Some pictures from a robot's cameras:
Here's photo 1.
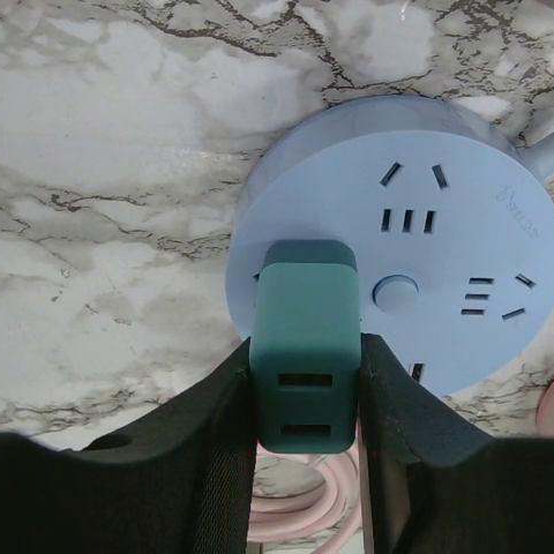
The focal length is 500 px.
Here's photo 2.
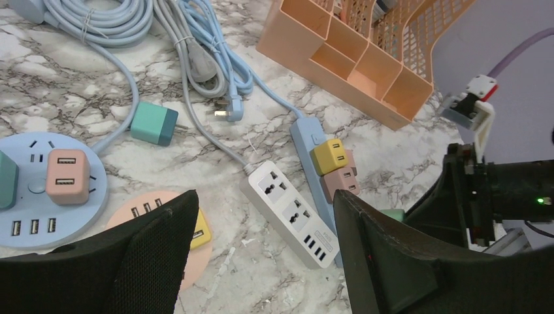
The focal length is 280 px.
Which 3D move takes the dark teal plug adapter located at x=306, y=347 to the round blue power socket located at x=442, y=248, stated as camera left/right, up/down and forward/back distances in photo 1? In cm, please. 3.9 to the right, then 2.5 up, then 3.4 forward
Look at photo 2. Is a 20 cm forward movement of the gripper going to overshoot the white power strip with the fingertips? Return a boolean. True
